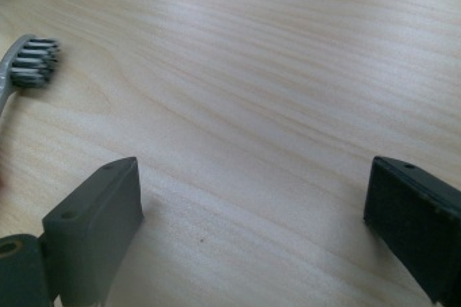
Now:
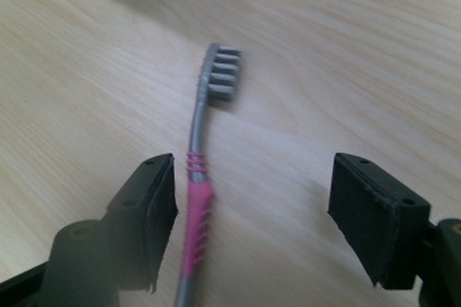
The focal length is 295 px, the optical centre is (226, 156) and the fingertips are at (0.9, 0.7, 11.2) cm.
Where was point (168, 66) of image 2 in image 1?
out of view
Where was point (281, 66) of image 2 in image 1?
[103, 57]
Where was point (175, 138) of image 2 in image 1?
out of view
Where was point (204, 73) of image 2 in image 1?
[8, 58]
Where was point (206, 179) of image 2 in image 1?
out of view
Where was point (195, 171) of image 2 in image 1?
out of view
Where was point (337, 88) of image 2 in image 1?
[156, 72]
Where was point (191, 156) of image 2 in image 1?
out of view
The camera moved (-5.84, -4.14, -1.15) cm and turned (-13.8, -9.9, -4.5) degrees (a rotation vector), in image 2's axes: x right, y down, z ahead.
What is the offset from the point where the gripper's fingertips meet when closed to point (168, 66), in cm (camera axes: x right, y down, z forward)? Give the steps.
Same point in image 1: out of view, so can't triangulate
Depth ≈ 15.6 cm
Right of the camera = (x − centre x) × depth / focal length = (168 − 226) × 15.6 / 295 = -3.1 cm
Down from the camera = (y − centre y) × depth / focal length = (66 − 156) × 15.6 / 295 = -4.8 cm
From the fingertips = (right, down, depth) − fingertips = (-3.1, -4.8, 15.6) − (0.9, 0.7, 11.2) = (-4.0, -5.5, 4.4) cm
Between the fingers? no
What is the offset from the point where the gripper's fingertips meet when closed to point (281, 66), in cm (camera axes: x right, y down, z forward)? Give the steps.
Same point in image 1: (103, 57)
Lens distortion: small
Corrected for the turn = (103, 57) rotated by (13.8, 9.9, 4.5) degrees = (160, -31)
Disparity in x = 160 − 281 = -121 px
Pixels from centre = 160 − 226 = -66 px
Depth = (focal length × move right − pixels from centre × move ahead) / disparity = (295 × (-5.84) − (-66) × (-1.15)) / (-121) = (-1722.8 − 75.9) / (-121) = -1798.7 / (-121) = 14.9 cm
Right of the camera = (x − centre x) × depth / focal length = (281 − 226) × 14.9 / 295 = 2.8 cm
Down from the camera = (y − centre y) × depth / focal length = (66 − 156) × 14.9 / 295 = -4.5 cm
From the fingertips = (right, down, depth) − fingertips = (2.8, -4.5, 14.9) − (0.9, 0.7, 11.2) = (1.9, -5.2, 3.7) cm
Between the fingers? no
